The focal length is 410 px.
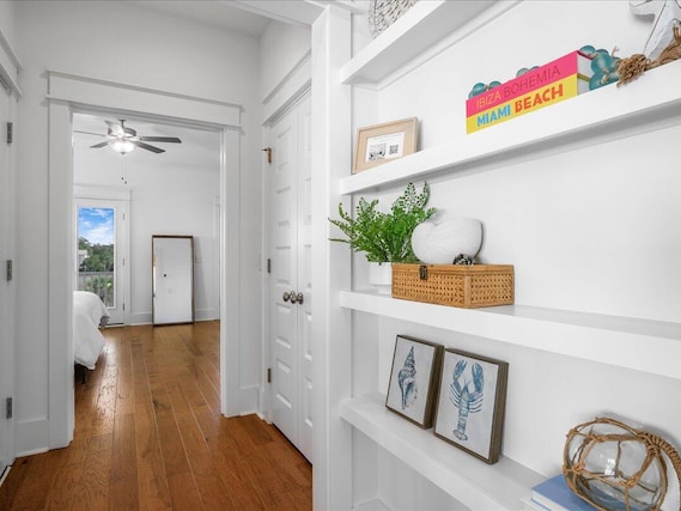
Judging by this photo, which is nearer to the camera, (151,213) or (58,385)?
(58,385)

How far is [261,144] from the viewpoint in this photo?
2.97 meters

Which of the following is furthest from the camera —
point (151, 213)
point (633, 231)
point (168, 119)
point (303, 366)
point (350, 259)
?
point (151, 213)

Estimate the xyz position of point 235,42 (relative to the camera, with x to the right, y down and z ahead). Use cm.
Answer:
(-75, -151, 292)

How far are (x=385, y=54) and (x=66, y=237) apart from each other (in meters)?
2.19

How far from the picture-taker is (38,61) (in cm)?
240

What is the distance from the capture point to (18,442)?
2.33 meters

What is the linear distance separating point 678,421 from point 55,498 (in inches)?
96.9

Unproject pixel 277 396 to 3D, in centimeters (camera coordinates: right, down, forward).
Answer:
(-42, 94, 272)

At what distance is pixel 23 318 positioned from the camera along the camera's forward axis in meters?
2.35

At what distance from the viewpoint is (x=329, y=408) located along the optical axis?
1429 mm

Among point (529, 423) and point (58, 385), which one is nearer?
point (529, 423)

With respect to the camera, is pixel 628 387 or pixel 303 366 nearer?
pixel 628 387

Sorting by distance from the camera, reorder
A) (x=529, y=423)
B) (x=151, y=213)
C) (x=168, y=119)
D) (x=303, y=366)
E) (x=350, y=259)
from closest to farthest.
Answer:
(x=529, y=423), (x=350, y=259), (x=303, y=366), (x=168, y=119), (x=151, y=213)

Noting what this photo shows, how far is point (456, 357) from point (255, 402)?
218 cm

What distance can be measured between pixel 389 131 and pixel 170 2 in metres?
2.15

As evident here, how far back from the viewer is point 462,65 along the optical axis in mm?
1172

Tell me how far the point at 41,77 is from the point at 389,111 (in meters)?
2.18

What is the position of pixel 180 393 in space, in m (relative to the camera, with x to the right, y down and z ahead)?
(-1.31, 1.13, 3.39)

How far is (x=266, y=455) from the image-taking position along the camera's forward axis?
2.36 meters

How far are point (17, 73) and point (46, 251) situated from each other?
100 centimetres

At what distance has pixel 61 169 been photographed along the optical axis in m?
2.44

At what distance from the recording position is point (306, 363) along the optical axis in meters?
2.30
